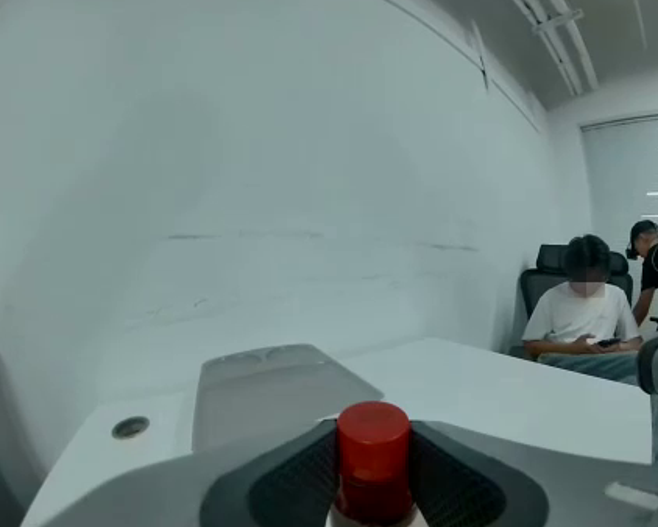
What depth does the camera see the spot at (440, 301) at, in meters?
0.746 m.

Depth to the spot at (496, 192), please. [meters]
0.974 m.

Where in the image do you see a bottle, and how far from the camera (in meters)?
(376, 515), 0.068 m

